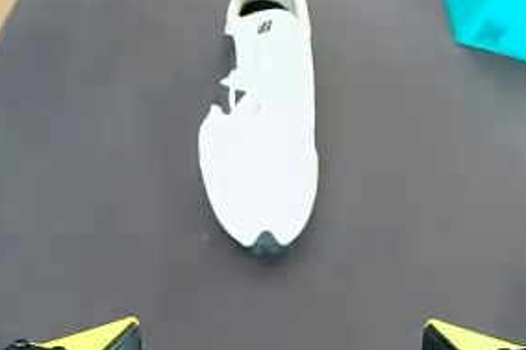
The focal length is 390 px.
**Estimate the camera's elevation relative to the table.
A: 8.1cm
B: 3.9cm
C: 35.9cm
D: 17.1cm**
C

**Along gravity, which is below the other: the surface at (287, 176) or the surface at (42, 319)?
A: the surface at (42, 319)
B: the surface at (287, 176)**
A

